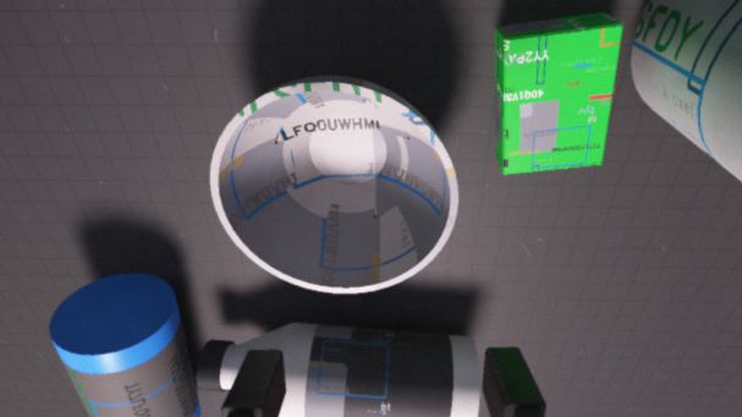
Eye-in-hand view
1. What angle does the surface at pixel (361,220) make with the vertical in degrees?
Approximately 39 degrees
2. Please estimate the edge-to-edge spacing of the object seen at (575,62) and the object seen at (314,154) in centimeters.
Approximately 3 centimetres
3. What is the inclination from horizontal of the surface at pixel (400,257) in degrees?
Approximately 77 degrees
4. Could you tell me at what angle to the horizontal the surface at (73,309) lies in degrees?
Approximately 90 degrees
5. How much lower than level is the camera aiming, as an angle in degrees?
Approximately 56 degrees
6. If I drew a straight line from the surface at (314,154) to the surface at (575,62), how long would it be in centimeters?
Approximately 12 centimetres
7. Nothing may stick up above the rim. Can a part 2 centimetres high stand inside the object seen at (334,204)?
Yep
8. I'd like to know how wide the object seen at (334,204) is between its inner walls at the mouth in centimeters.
Approximately 9 centimetres
